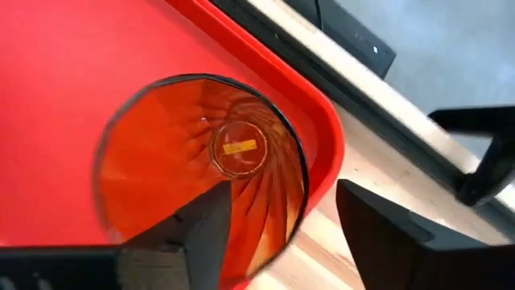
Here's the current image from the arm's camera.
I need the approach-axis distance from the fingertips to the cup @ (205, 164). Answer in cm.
14.6 centimeters

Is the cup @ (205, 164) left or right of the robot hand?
left

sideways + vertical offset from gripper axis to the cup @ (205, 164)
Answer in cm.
6.9 centimeters to the left / 5.8 centimeters down

